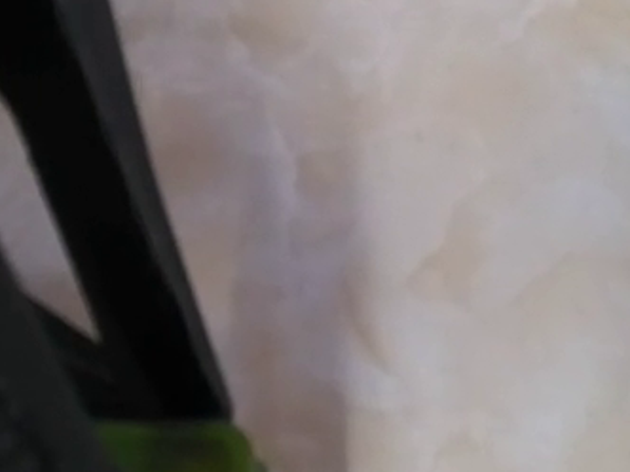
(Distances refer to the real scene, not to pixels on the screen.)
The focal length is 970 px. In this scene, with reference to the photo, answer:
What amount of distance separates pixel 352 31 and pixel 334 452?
0.082 meters

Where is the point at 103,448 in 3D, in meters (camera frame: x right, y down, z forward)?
(-0.019, 0.019, 0.084)

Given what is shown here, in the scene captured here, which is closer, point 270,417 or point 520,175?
point 270,417

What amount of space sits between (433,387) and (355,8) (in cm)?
7.8

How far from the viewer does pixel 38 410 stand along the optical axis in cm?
7.6

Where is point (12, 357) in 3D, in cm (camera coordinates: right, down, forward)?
(-2.4, 1.0, 7.4)

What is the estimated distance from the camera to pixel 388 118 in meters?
0.167

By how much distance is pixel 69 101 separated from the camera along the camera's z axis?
0.336 feet

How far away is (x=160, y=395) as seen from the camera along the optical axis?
0.120 m

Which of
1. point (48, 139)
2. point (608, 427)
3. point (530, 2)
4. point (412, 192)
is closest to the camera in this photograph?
point (48, 139)

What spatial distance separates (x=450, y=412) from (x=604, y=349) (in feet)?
0.085

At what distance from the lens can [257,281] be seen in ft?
0.487

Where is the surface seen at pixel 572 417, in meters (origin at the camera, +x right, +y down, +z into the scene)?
(0.037, 0.026, 0.137)

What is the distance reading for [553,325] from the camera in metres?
0.145

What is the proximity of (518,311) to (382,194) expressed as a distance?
2.9 cm

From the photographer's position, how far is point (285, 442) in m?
0.134

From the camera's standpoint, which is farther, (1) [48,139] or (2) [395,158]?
(2) [395,158]

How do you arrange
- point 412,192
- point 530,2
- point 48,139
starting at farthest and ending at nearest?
point 530,2
point 412,192
point 48,139

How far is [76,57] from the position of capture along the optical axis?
0.328 ft

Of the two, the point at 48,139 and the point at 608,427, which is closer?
the point at 48,139

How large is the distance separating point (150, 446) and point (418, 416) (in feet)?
0.143

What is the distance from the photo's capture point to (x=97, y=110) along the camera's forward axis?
102 millimetres
